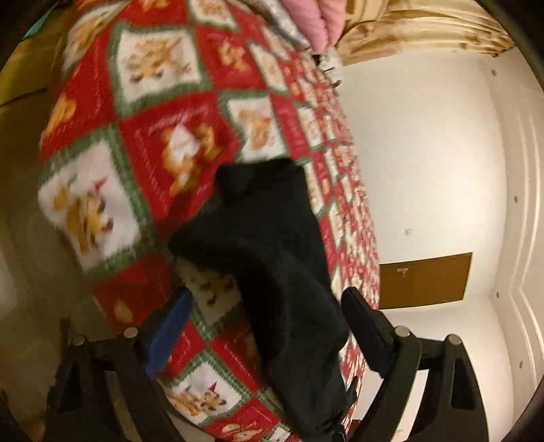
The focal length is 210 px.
Query: Not the pixel distance, the real one: how far is the spot at x=160, y=302 from the spot at x=212, y=126?
Result: 0.125 m
Query: How far is the spot at x=131, y=331 from where the picture was taken?
Result: 0.064 m
Query: Find the distance between the spot at x=357, y=170 and the camera.
Result: 1.004 m
Query: Say how much deeper the spot at x=299, y=240 sits than the spot at x=212, y=126.
Result: 0.062 m
Query: How far is the spot at x=215, y=249 from me, looking through this camera?
Result: 0.122 m
Query: checking depth order, the spot at x=160, y=302 or the spot at x=339, y=188 nearer the camera?
Result: the spot at x=160, y=302
Query: Using depth, how far is the spot at x=357, y=170 from the spot at x=339, y=188?
Result: 0.659 m
